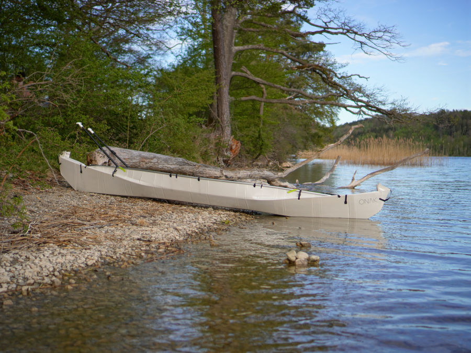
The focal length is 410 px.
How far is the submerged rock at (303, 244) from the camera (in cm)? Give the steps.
Edges: (295, 244), (311, 245)
Real span ~ 21.1 cm
Span in pixels = sqrt((311 - 295)**2 + (245 - 244)**2) = 16 px
Distance = focal length * real span / span in pixels = 410 * 21.1 / 16 = 540.7 cm
